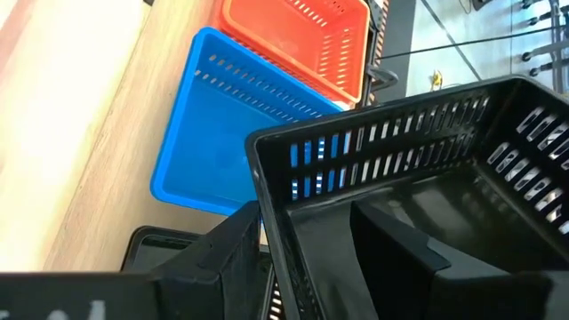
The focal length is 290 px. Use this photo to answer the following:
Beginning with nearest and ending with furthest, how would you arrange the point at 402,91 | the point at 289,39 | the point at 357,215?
1. the point at 357,215
2. the point at 289,39
3. the point at 402,91

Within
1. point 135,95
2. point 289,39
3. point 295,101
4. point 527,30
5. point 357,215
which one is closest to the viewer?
point 357,215

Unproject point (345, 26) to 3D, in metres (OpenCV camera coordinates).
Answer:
(0.069, -0.148, 0.314)

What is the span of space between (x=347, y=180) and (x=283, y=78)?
0.104 m

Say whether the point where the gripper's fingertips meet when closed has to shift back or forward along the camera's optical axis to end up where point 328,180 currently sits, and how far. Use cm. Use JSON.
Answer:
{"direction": "forward", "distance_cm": 5.8}

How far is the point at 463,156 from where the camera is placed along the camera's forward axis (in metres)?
0.187

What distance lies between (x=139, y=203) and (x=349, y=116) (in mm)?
164

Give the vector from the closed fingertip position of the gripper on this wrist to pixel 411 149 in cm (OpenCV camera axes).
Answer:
(6.6, -2.6, 6.1)

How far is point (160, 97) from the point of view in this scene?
22.7cm

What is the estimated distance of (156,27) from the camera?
22.6 centimetres

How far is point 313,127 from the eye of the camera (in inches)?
5.37

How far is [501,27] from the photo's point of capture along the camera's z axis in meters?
4.308

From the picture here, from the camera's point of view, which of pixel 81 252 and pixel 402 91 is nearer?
pixel 81 252

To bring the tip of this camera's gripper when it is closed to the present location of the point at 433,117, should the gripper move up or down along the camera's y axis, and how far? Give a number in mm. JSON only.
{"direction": "up", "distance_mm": 43}

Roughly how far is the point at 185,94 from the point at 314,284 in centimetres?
13.1

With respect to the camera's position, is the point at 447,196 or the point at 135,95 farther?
the point at 135,95

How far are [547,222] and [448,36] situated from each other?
11.960 feet

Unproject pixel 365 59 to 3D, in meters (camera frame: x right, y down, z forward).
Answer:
(0.188, -0.230, 0.644)

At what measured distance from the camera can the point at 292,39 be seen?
311mm

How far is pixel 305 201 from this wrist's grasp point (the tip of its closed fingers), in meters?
0.064

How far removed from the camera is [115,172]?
0.663ft

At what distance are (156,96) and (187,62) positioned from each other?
59 mm

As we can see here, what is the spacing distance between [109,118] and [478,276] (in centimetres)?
22.3

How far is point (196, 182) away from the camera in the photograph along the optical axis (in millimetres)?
233

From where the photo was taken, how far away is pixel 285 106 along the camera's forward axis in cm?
26.5

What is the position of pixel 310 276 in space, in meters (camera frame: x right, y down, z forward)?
(0.015, 0.060, 0.151)

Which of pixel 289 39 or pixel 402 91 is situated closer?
pixel 289 39
